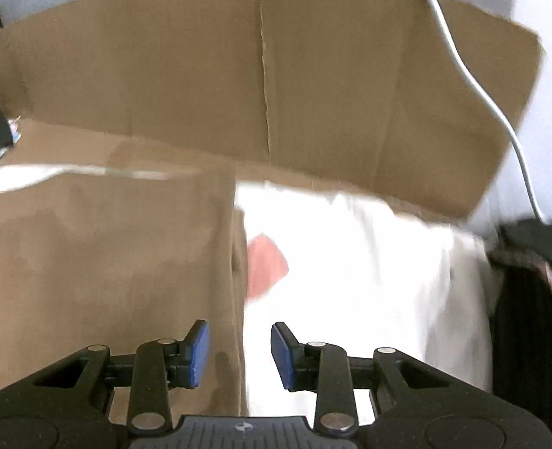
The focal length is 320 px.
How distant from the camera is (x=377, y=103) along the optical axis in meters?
0.259

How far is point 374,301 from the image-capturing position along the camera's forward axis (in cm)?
23.0

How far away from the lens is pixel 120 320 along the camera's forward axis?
0.697 ft

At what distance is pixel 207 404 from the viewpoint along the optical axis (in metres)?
0.181

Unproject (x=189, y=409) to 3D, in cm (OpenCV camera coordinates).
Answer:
(-5.4, 11.9, 17.8)

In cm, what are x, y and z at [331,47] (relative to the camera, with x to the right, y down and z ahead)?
(4.9, -14.8, 23.9)

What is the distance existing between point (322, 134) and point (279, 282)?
0.154 meters

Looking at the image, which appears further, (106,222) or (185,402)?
(106,222)

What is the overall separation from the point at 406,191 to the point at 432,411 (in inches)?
11.21

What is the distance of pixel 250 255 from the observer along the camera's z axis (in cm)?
26.0

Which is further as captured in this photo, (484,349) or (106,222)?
(106,222)

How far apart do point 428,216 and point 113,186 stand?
0.327 meters

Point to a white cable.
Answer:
(480, 90)

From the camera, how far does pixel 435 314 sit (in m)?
0.225

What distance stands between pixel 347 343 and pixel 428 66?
0.721 feet

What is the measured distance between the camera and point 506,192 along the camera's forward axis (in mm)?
258

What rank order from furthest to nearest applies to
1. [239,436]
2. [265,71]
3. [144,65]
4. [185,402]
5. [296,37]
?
[144,65]
[265,71]
[296,37]
[185,402]
[239,436]

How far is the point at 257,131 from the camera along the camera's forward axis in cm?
34.0
